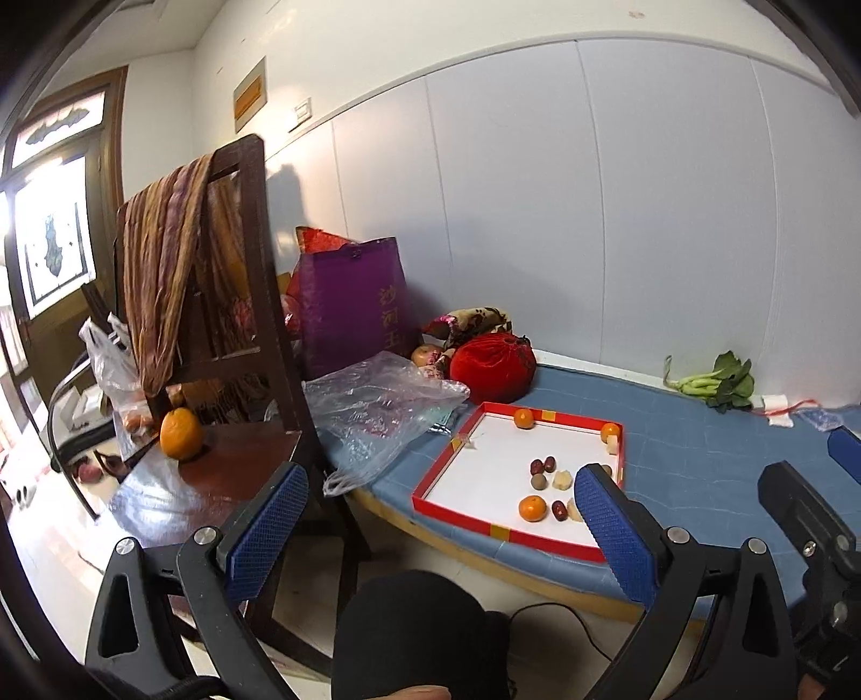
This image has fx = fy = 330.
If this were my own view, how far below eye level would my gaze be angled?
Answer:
~26°
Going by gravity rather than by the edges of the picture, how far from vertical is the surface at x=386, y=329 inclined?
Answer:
~1°
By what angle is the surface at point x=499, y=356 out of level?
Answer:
~26°
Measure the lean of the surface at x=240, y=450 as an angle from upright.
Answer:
~87°
